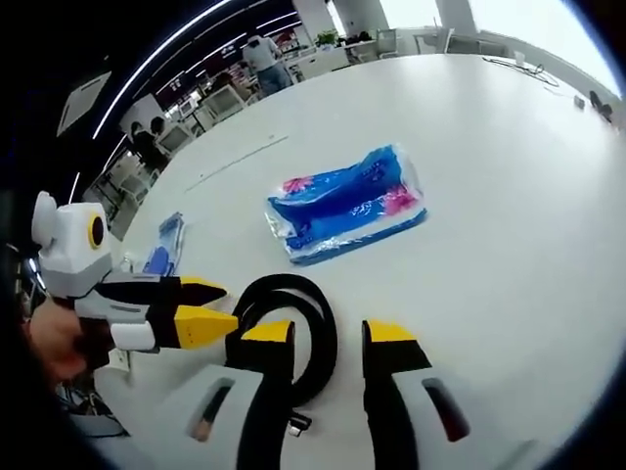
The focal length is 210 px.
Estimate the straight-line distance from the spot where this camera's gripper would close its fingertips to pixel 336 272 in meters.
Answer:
0.043

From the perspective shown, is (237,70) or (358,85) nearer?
(358,85)

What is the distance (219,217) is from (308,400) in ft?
0.861

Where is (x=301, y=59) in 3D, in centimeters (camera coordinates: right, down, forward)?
(-32.0, -242.4, 222.4)

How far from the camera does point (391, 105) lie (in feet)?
1.062

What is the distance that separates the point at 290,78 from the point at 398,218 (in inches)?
118.61

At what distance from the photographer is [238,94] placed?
6.375ft

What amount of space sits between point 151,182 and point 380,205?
3457 millimetres

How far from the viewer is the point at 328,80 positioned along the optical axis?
604 millimetres

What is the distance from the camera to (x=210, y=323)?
11.2cm

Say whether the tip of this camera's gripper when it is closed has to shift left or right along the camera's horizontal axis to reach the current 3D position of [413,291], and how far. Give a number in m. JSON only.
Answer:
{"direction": "right", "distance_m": 0.053}

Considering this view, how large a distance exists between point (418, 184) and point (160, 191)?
0.773 m

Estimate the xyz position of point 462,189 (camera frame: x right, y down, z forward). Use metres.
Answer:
(0.136, -0.038, 0.168)

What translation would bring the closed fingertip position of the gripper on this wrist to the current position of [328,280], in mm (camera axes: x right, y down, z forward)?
(-8, -13, 36)

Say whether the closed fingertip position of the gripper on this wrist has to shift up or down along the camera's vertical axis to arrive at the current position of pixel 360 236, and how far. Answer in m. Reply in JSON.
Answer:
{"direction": "up", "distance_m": 0.048}

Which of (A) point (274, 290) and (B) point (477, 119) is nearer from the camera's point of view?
(A) point (274, 290)

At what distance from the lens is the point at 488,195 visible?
0.153m

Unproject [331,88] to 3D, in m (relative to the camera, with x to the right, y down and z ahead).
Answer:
(0.021, -0.415, 0.515)

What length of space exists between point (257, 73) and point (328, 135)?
263.8cm

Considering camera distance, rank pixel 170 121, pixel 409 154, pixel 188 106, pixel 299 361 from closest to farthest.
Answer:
pixel 299 361
pixel 409 154
pixel 170 121
pixel 188 106

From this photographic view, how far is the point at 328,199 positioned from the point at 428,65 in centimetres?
72.8

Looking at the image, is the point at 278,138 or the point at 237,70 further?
the point at 237,70

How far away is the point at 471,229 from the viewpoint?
14.2cm

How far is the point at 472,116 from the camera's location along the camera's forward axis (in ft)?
0.773

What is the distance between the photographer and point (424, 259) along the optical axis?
0.145 m

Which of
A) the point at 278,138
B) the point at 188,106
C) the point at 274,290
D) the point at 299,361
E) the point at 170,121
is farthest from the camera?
the point at 188,106

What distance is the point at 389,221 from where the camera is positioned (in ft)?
0.566
